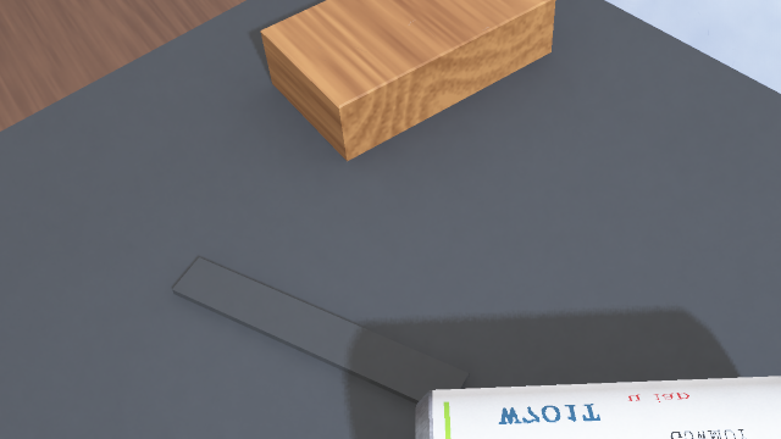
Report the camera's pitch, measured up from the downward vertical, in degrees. about 41 degrees
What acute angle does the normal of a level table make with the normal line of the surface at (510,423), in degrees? about 16 degrees
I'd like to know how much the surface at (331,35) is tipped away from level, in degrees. about 0 degrees
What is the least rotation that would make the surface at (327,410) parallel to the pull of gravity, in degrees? about 90 degrees
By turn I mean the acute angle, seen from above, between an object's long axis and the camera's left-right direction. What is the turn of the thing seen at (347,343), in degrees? about 29 degrees
